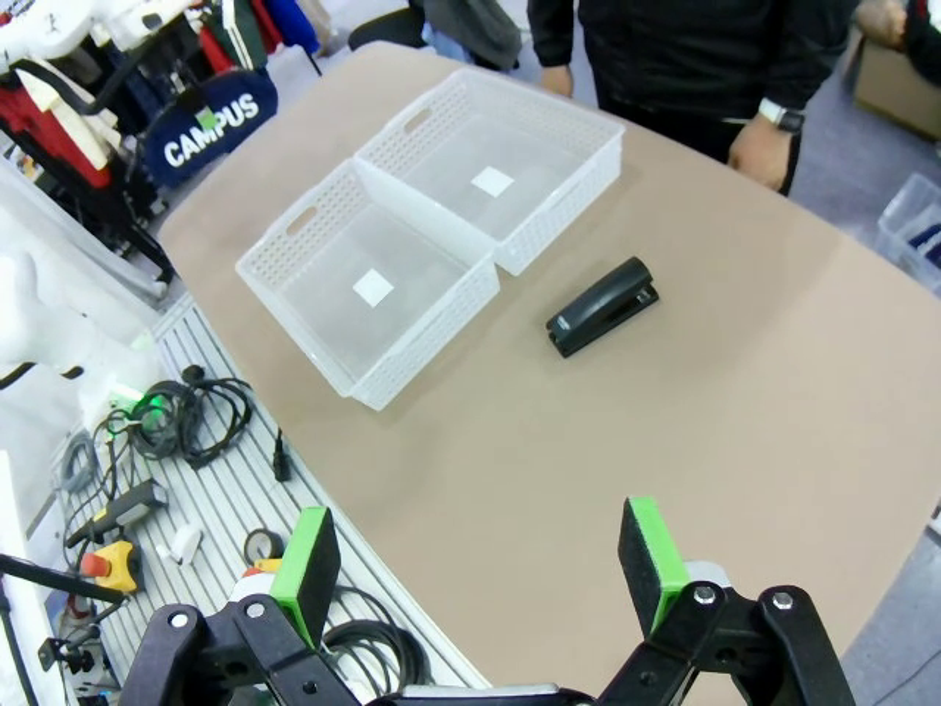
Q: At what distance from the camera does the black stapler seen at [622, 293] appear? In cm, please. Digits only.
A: 49.3
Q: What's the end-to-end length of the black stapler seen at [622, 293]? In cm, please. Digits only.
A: 11.6
